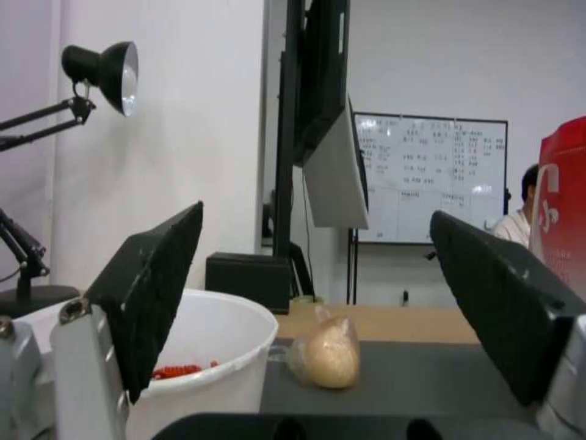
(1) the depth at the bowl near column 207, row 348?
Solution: 0.376 meters
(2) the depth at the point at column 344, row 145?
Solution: 1.808 meters
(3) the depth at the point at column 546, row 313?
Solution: 0.076 meters
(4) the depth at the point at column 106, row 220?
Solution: 0.802 meters
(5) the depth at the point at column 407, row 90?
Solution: 3.079 meters
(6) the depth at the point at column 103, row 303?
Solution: 0.075 meters
